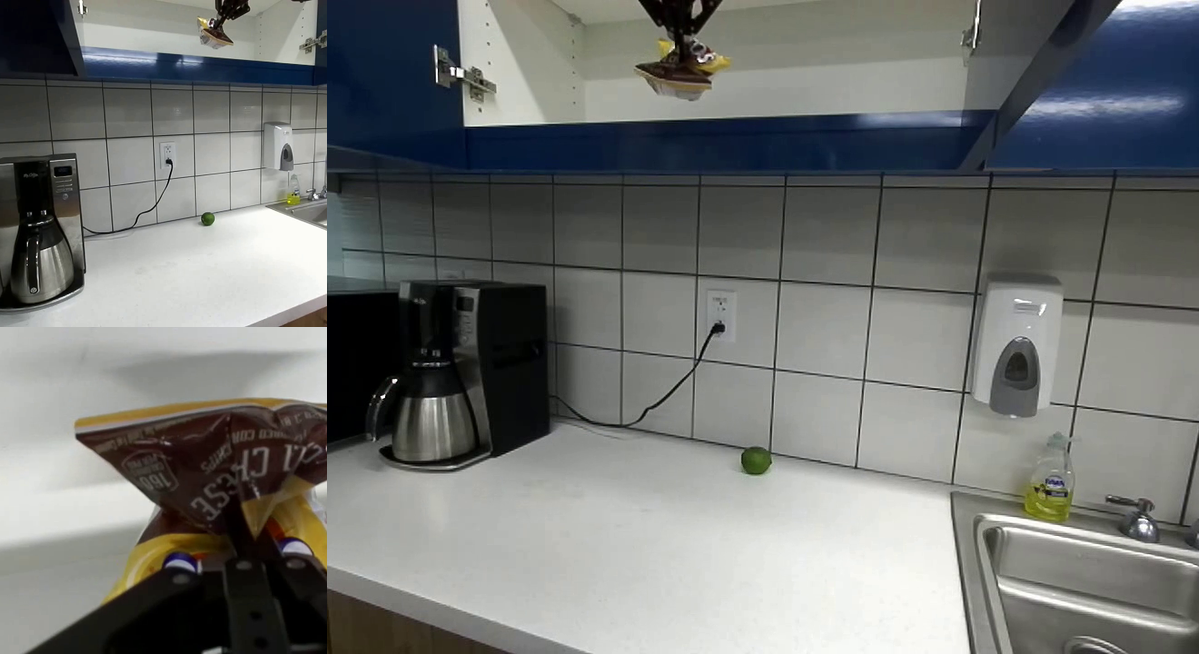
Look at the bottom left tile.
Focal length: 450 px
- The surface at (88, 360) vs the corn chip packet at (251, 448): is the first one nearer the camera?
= no
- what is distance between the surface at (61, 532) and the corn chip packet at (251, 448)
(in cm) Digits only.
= 27.1
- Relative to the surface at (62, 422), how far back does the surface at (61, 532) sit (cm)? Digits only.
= 14.0
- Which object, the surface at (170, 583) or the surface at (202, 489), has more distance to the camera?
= surface at (202, 489)
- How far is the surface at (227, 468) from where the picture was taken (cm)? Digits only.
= 14.5
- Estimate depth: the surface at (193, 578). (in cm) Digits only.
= 11.9
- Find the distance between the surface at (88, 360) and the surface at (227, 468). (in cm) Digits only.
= 9.7
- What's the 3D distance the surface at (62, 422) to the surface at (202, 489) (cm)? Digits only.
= 12.2
